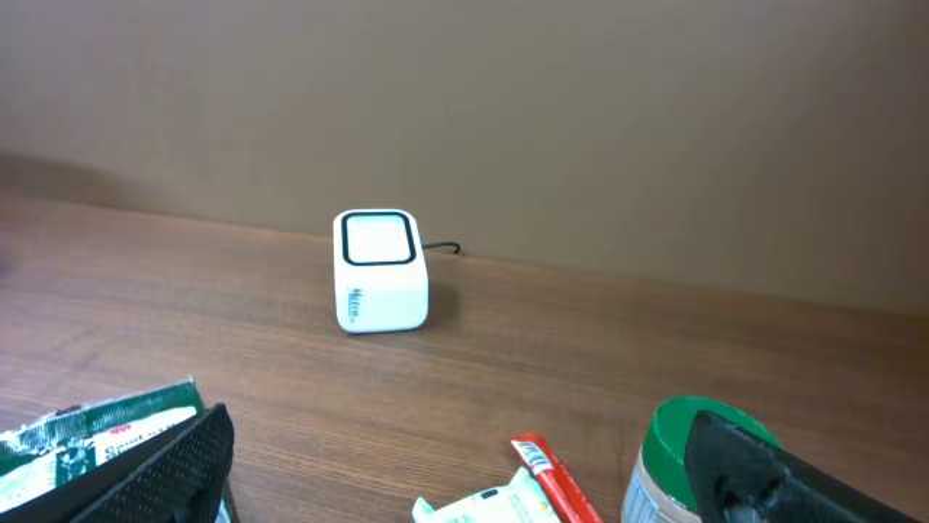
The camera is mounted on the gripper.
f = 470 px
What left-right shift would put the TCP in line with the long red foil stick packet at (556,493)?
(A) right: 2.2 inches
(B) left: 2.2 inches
(A) right: 2.2 inches
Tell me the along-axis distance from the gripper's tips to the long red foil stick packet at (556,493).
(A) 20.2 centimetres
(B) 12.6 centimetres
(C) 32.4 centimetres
(B) 12.6 centimetres
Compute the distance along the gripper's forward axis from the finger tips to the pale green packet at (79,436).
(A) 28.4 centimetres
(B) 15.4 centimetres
(B) 15.4 centimetres
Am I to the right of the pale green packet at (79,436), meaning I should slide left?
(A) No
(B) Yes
(B) Yes
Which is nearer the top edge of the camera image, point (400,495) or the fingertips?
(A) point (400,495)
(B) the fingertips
(B) the fingertips
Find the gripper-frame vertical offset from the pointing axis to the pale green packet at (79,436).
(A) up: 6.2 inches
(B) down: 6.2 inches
(B) down: 6.2 inches
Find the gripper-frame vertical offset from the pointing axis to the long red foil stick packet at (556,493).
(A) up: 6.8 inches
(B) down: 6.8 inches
(B) down: 6.8 inches
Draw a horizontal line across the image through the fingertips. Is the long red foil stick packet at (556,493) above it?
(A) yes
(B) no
(B) no
